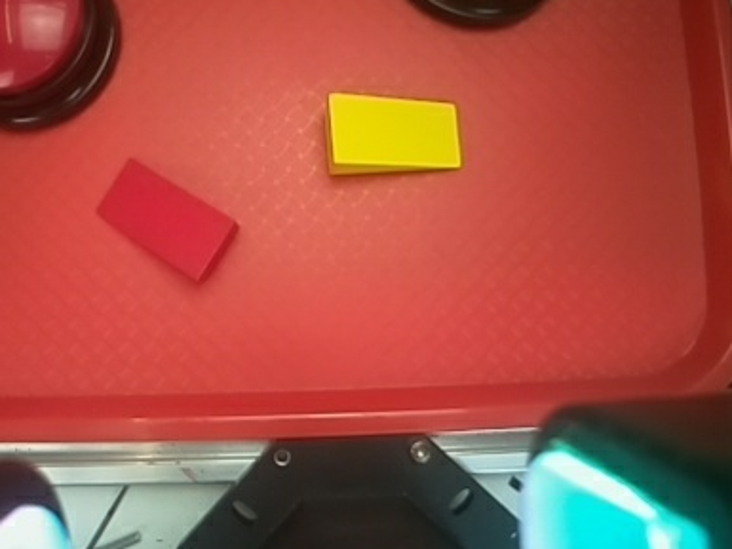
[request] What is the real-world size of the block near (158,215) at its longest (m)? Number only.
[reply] 0.060
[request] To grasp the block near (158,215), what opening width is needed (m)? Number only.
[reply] 0.032
